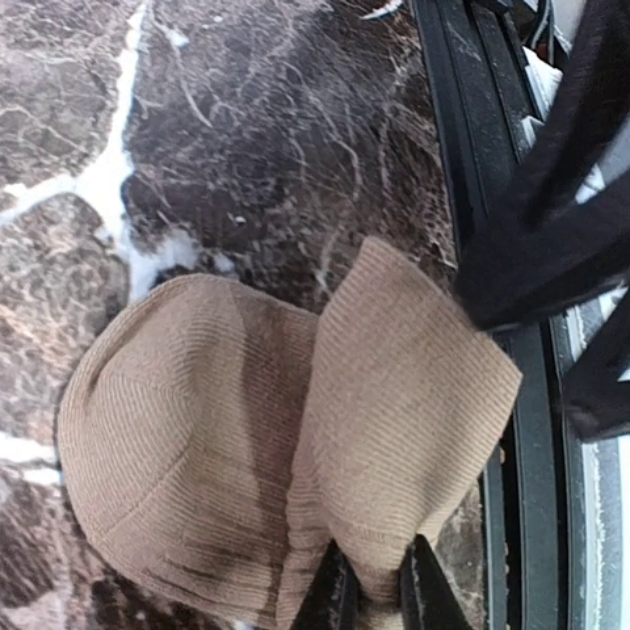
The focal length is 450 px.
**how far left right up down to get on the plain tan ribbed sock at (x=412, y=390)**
right: 0.6 cm / up: 4.3 cm

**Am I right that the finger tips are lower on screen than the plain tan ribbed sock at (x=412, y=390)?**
yes

